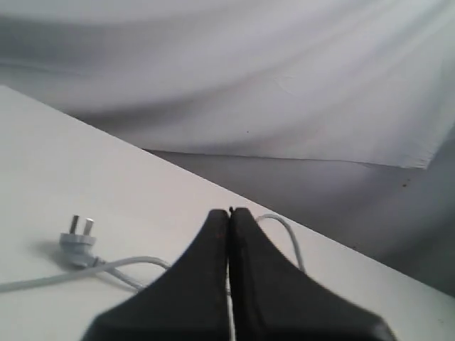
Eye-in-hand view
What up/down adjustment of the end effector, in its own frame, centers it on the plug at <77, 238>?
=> It's 138 mm down in the gripper's frame.
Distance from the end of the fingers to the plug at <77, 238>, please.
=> My estimate: 297 mm.
